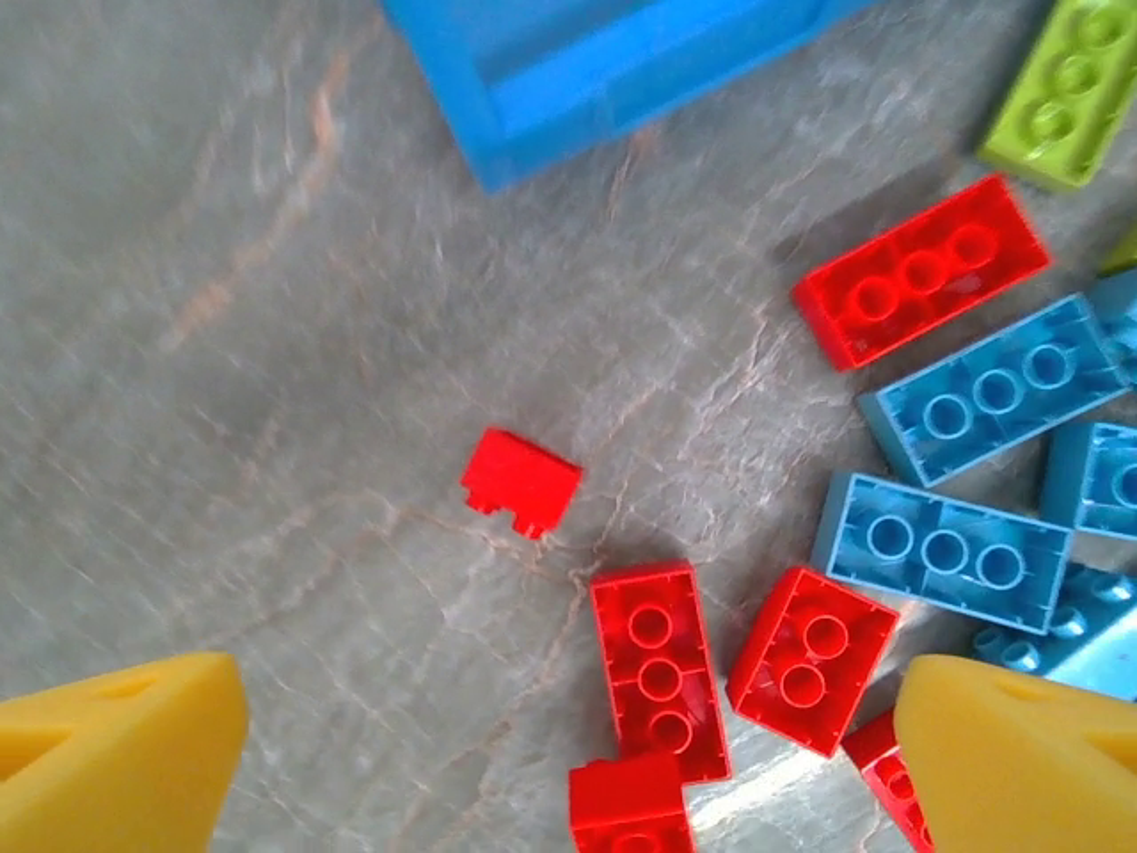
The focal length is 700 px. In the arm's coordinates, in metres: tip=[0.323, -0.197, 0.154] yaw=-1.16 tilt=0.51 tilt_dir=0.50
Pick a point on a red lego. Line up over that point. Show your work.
Red lego: at (866, 302)
Going straight down, the gripper lands at: (595, 557)
Offset right in the picture: about 0.084 m
Offset up in the picture: about 0.078 m
Picture right, in the arm's axes = (cos(yaw), sin(yaw)) = (cos(-1.16), sin(-1.16)) = (0.399, -0.917)
Picture up, in the arm's axes = (-sin(yaw), cos(yaw)) = (0.917, 0.399)
Move = offset right * picture right + offset up * picture up = 0.084 * (0.399, -0.917) + 0.078 * (0.917, 0.399) = (0.105, -0.046) m
New position = tip + move = (0.323, -0.197) + (0.105, -0.046) = (0.428, -0.243) m
Distance to move = sqrt(0.105^2 + (-0.046)^2) = 0.115 m
Already lined up (within 0.02 m)? 0.115 >= 0.02, so no
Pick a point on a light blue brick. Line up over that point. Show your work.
Light blue brick: at (1043, 368)
Going straight down, the gripper lands at: (595, 557)
Offset right in the picture: about 0.135 m
Offset up in the picture: about 0.057 m
Picture right, in the arm's axes = (cos(yaw), sin(yaw)) = (cos(-1.16), sin(-1.16)) = (0.399, -0.917)
Picture up, in the arm's axes = (-sin(yaw), cos(yaw)) = (0.917, 0.399)
Move = offset right * picture right + offset up * picture up = 0.135 * (0.399, -0.917) + 0.057 * (0.917, 0.399) = (0.106, -0.101) m
New position = tip + move = (0.323, -0.197) + (0.106, -0.101) = (0.429, -0.298) m
Distance to move = sqrt(0.106^2 + (-0.101)^2) = 0.146 m
Already lined up (within 0.02 m)? 0.146 >= 0.02, so no
